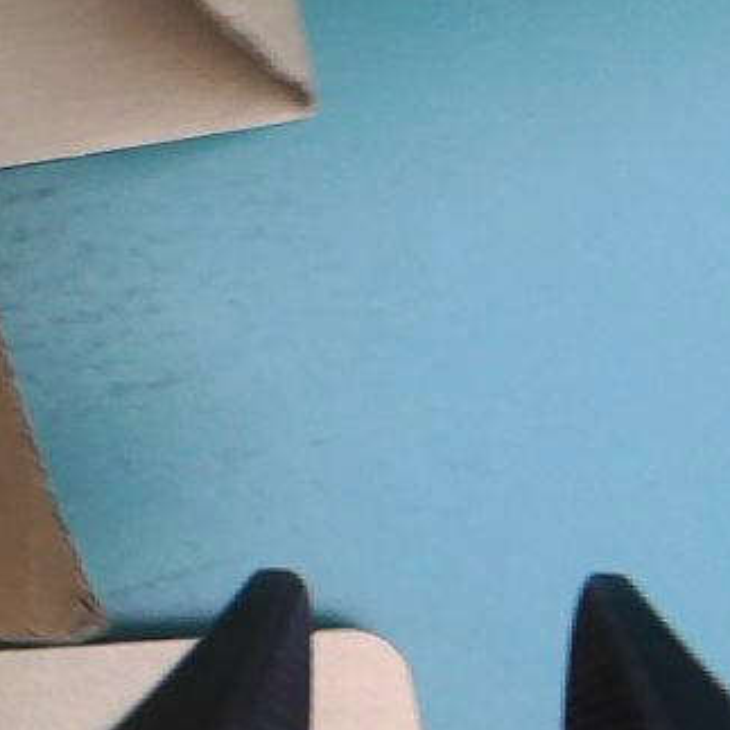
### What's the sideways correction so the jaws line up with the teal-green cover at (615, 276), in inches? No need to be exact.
Just about 2 in right.

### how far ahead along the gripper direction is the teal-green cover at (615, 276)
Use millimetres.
The teal-green cover at (615, 276) is 186 mm ahead.

